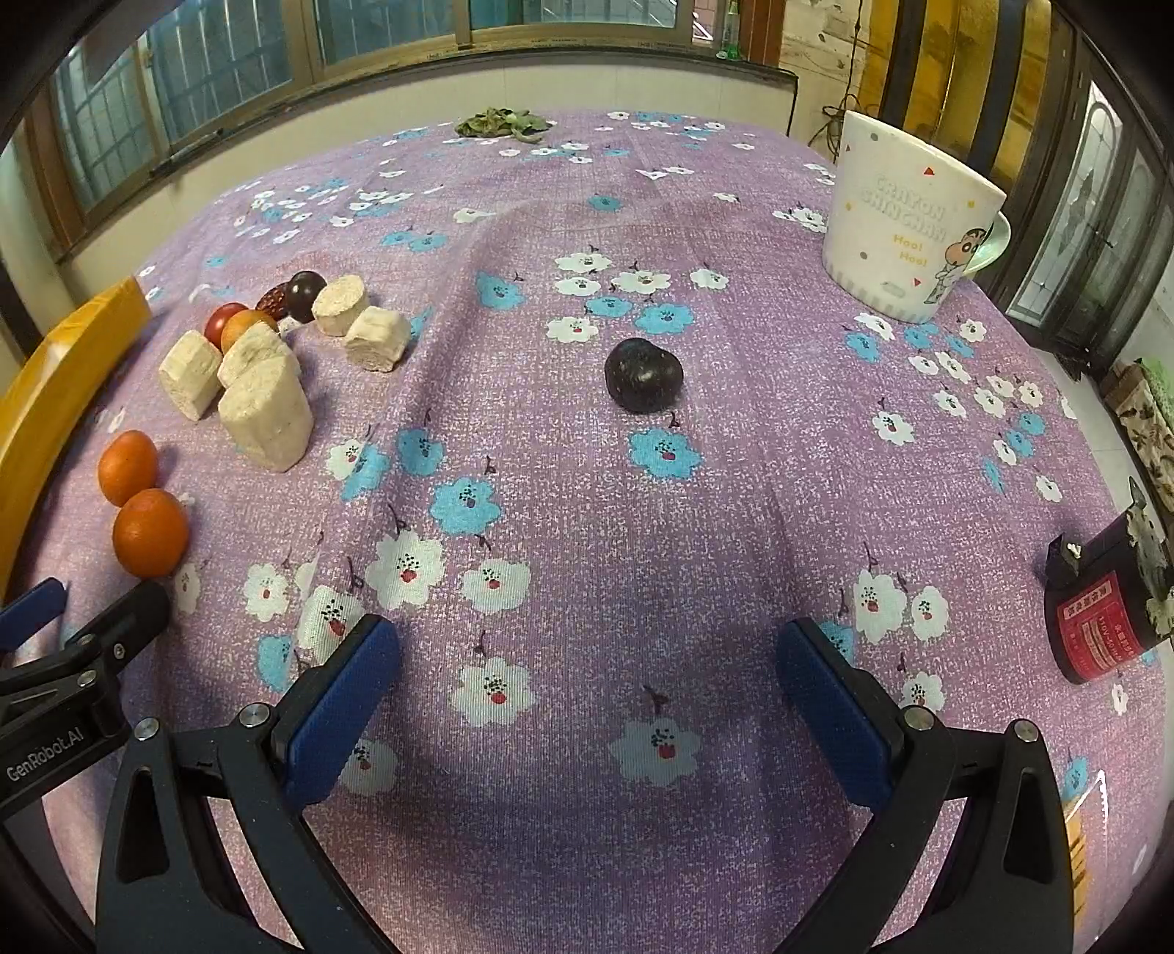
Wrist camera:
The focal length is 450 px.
Question: Pick the item nearer the photo's right edge: the lone dark plum or the white cartoon mug?
Answer: the white cartoon mug

Question: In 'from the camera, the white cartoon mug is on the ___ of the lone dark plum', which option is correct, right or left?
Answer: right

